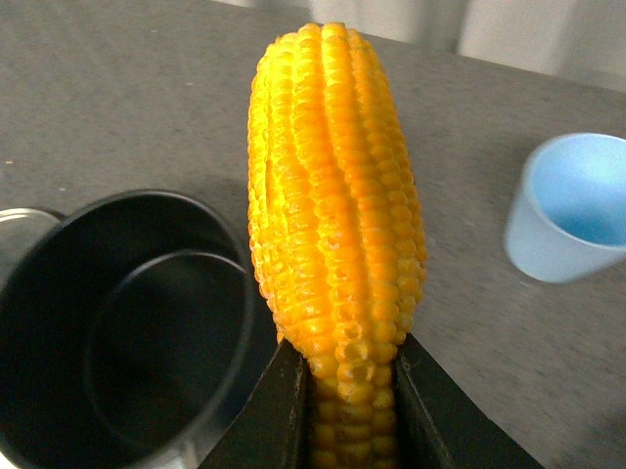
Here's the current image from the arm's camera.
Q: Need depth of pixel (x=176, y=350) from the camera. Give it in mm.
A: 292
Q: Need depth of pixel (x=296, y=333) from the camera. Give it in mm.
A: 81
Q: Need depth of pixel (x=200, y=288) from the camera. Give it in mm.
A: 307
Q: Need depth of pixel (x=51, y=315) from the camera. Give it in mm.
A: 279
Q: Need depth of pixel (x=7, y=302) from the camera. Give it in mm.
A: 251
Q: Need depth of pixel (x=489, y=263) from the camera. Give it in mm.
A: 285
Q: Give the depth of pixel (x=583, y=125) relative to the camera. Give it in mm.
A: 323
